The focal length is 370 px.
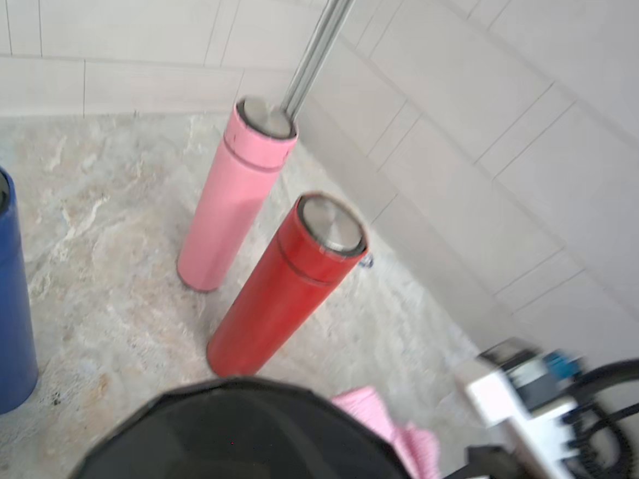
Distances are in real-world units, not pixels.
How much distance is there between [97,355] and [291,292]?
0.709ft

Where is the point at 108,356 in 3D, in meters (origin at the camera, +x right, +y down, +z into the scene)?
(-0.215, 0.112, 0.332)

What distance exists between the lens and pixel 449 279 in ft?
2.384

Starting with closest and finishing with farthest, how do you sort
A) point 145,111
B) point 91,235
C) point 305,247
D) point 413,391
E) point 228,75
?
point 305,247 < point 91,235 < point 413,391 < point 145,111 < point 228,75

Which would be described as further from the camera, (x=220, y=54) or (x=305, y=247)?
(x=220, y=54)

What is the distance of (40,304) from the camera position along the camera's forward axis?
0.325m

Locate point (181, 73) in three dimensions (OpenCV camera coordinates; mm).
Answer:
(-244, -271, 618)

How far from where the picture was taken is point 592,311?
618 millimetres

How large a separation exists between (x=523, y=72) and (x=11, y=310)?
681 millimetres

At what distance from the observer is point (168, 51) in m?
0.574

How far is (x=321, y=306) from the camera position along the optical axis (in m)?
0.531

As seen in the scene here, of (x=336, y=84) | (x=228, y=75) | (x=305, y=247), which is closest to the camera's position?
(x=305, y=247)

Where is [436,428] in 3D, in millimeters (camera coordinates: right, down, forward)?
(144, 231, 506)

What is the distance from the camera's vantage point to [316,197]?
0.288m

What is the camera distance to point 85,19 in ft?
1.507

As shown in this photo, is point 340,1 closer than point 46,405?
No

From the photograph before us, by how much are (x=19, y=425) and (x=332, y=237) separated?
0.992 feet

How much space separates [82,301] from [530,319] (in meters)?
0.661

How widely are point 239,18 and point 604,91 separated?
1.710ft

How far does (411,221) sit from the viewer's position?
74.7 centimetres

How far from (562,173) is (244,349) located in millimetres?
514

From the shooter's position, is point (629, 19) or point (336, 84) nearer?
point (629, 19)

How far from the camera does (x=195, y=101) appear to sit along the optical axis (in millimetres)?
679
